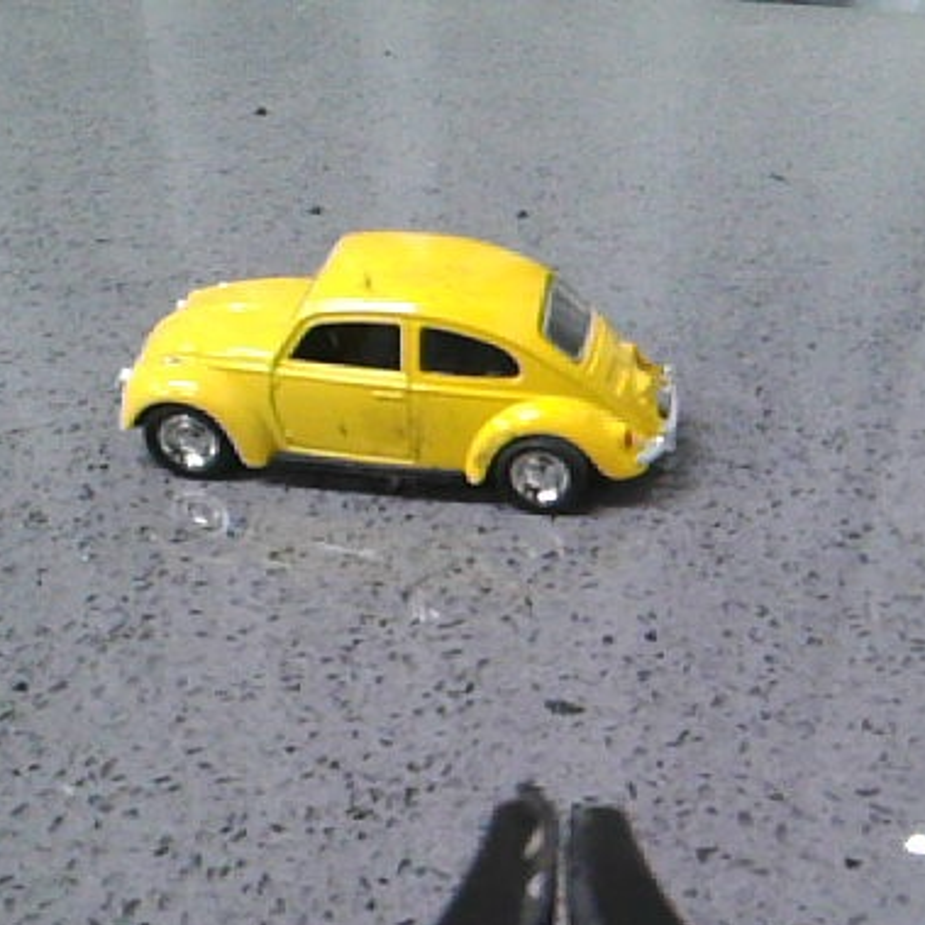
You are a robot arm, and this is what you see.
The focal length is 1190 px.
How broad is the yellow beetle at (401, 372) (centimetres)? 4.7cm
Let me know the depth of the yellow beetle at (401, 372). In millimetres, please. 222mm
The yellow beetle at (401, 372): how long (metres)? 0.107m
